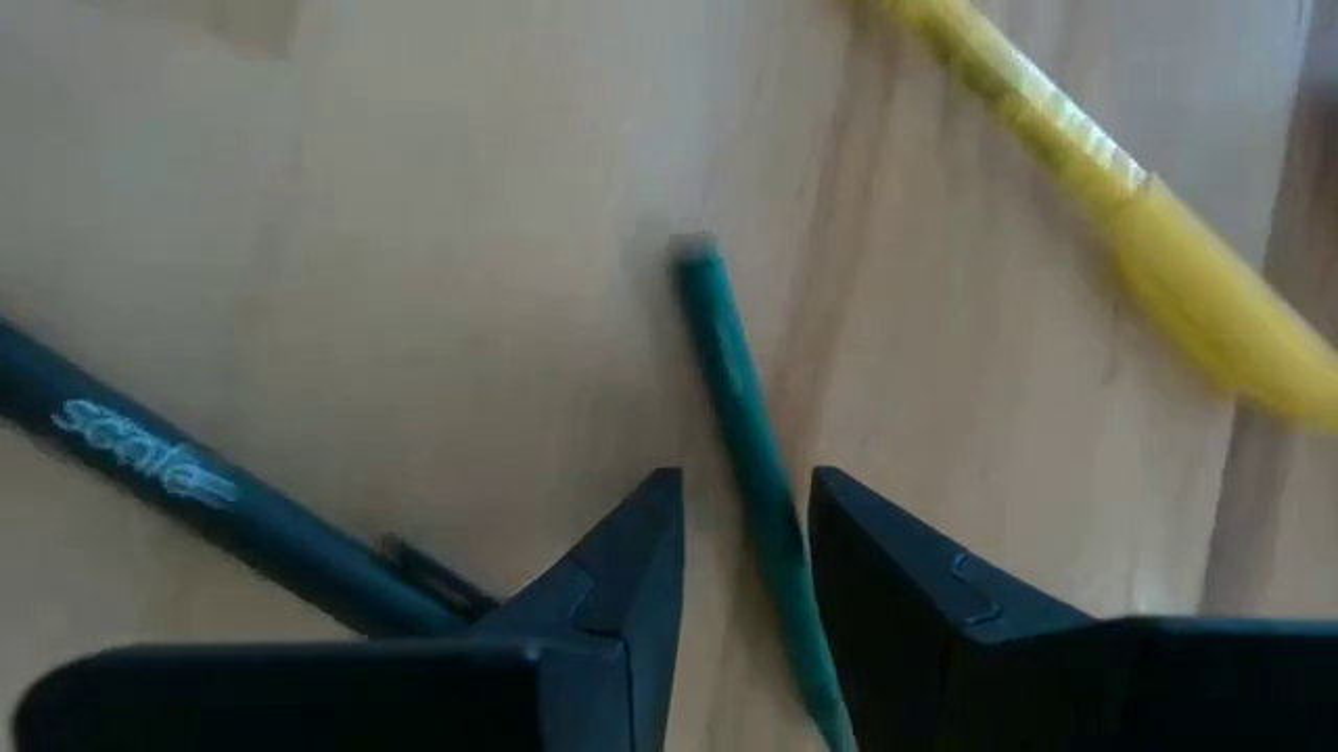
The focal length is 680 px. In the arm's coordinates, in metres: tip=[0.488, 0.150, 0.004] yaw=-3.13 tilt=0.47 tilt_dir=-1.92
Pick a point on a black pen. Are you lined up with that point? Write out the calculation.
Black pen: pixel (189, 491)
Where the gripper would land: (745, 492)
Error right in the picture ≈ -0.078 m
Error up in the picture ≈ 0.001 m
Picture right, in the arm's axes = (cos(yaw), sin(yaw)) = (cos(-3.13), sin(-3.13)) = (-1.000, -0.012)
Picture up, in the arm's axes = (-sin(yaw), cos(yaw)) = (0.012, -1.000)
Move = error right * picture right + error up * picture up = -0.078 * (-1.000, -0.012) + 0.001 * (0.012, -1.000) = (0.078, 0.000) m
Target = tip + move = (0.488, 0.150) + (0.078, 0.000) = (0.566, 0.150) m
Length of the move = sqrt(0.078^2 + 0.000^2) = 0.078 m
Lined up (within 0.02 m)? 0.078 >= 0.02, so no
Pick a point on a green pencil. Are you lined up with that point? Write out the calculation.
Green pencil: pixel (736, 427)
Where the gripper would land: (745, 492)
Error right in the picture ≈ -0.002 m
Error up in the picture ≈ 0.010 m
Picture right, in the arm's axes = (cos(yaw), sin(yaw)) = (cos(-3.13), sin(-3.13)) = (-1.000, -0.012)
Picture up, in the arm's axes = (-sin(yaw), cos(yaw)) = (0.012, -1.000)
Move = error right * picture right + error up * picture up = -0.002 * (-1.000, -0.012) + 0.010 * (0.012, -1.000) = (0.002, -0.010) m
Target = tip + move = (0.488, 0.150) + (0.002, -0.010) = (0.490, 0.140) m
Length of the move = sqrt(0.002^2 + (-0.010)^2) = 0.010 m
Lined up (within 0.02 m)? 0.010 < 0.02, so yes
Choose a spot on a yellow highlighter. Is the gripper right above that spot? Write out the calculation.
Yellow highlighter: pixel (1132, 178)
Where the gripper would land: (745, 492)
Error right in the picture ≈ 0.068 m
Error up in the picture ≈ 0.054 m
Picture right, in the arm's axes = (cos(yaw), sin(yaw)) = (cos(-3.13), sin(-3.13)) = (-1.000, -0.012)
Picture up, in the arm's axes = (-sin(yaw), cos(yaw)) = (0.012, -1.000)
Move = error right * picture right + error up * picture up = 0.068 * (-1.000, -0.012) + 0.054 * (0.012, -1.000) = (-0.067, -0.055) m
Target = tip + move = (0.488, 0.150) + (-0.067, -0.055) = (0.421, 0.095) m
Length of the move = sqrt((-0.067)^2 + (-0.055)^2) = 0.087 m
Lined up (within 0.02 m)? 0.087 >= 0.02, so no
